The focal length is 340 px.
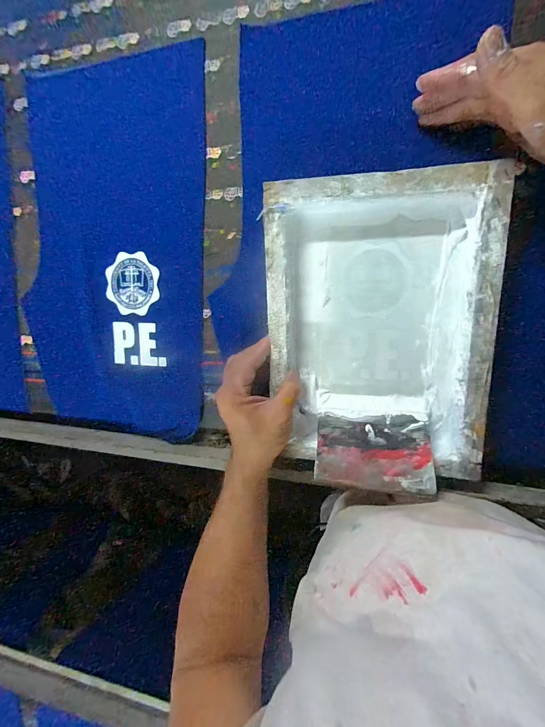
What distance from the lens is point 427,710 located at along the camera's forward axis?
0.209 m

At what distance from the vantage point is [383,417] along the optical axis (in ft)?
1.338

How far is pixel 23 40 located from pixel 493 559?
0.882m

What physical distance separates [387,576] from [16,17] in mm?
885

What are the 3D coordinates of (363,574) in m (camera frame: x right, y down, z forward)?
(0.089, 0.207, 0.334)

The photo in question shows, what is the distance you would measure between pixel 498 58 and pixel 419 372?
0.289m

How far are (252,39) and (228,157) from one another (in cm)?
13.4

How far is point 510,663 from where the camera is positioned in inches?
8.45

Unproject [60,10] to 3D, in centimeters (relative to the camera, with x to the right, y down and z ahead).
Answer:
(-30.4, -50.5, 48.6)

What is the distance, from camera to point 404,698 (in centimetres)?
22.1

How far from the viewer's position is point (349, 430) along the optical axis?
1.331ft

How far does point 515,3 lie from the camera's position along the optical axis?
34.7cm

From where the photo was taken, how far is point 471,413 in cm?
36.8

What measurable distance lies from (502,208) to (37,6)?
697mm

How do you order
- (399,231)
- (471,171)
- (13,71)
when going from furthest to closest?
(13,71) → (399,231) → (471,171)

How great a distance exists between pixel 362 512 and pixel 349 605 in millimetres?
97

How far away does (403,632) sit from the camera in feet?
0.897

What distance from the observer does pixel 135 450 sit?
0.563 meters

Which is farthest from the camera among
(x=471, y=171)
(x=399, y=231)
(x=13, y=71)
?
(x=13, y=71)

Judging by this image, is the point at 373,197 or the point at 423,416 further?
the point at 423,416

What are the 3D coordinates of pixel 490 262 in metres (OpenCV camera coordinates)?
(0.214, -0.100, 0.334)

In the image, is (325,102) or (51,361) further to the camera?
(51,361)
